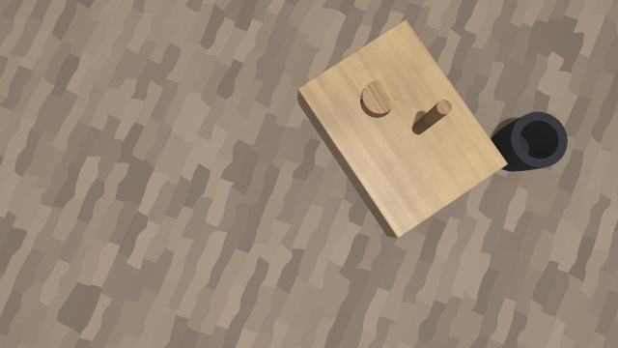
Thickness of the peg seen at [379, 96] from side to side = 2 cm
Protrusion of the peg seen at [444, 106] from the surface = 5 cm
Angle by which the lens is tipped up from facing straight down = 6 deg
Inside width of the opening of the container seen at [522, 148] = 2 cm
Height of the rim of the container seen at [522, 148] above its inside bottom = 3 cm
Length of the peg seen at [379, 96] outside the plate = 1 cm
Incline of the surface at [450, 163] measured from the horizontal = 0 deg
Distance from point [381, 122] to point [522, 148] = 10 cm
